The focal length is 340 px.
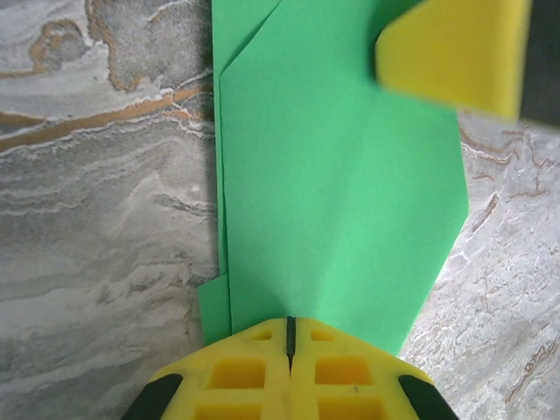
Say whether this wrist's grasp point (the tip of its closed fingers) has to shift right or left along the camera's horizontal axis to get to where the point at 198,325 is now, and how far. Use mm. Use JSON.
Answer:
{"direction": "left", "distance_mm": 22}

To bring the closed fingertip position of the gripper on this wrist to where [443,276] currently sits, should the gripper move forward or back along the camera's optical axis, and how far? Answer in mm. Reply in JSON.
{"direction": "forward", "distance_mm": 44}

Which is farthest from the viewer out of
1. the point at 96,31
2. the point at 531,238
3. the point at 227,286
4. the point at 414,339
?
the point at 531,238

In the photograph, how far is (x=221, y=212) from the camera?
0.080 meters

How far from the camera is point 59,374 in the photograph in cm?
6.5

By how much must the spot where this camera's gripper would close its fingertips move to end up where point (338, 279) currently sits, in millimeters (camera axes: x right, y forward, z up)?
(14, 8, 15)

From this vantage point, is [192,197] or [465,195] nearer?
[192,197]

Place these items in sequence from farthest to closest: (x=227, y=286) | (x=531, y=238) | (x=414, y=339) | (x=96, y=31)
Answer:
(x=531, y=238)
(x=414, y=339)
(x=227, y=286)
(x=96, y=31)

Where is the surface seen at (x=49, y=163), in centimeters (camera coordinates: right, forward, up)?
(-4.2, 6.1, 0.8)

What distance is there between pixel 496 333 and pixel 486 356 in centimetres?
1.3

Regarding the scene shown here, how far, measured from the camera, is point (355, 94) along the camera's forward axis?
0.317ft

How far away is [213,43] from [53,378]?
7.4 cm

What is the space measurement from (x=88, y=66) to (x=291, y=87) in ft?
0.144

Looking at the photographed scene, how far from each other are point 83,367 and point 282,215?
5.3 cm

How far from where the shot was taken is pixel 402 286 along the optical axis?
0.392 ft

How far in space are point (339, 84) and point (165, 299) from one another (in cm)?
7.0

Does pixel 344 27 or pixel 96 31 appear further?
pixel 344 27

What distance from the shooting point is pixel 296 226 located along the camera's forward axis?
90mm

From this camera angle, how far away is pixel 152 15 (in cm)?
6.7

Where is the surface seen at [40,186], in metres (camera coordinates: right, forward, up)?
(-0.043, 0.060, 0.004)

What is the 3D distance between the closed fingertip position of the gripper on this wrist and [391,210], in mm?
52

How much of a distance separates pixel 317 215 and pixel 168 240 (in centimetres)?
3.9

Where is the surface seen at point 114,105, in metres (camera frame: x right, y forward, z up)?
(-0.033, 0.065, 0.020)

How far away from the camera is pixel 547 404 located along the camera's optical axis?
227 millimetres

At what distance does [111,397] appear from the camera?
0.071m

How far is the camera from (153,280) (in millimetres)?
73

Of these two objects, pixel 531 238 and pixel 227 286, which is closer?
pixel 227 286
